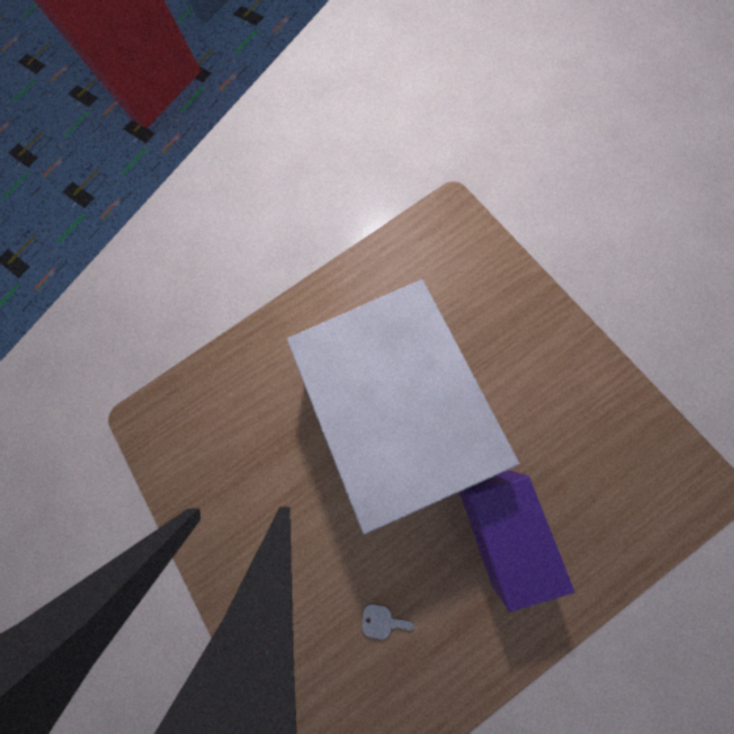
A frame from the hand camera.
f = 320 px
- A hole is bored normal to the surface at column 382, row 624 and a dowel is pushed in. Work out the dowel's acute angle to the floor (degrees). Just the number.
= 90
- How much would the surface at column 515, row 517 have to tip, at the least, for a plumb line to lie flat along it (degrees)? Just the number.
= 90
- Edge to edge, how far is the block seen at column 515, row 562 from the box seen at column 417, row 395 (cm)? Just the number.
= 1.1
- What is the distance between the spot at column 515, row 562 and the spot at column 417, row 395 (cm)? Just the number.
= 13.7
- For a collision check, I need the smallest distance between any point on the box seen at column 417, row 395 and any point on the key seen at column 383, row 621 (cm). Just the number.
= 7.1
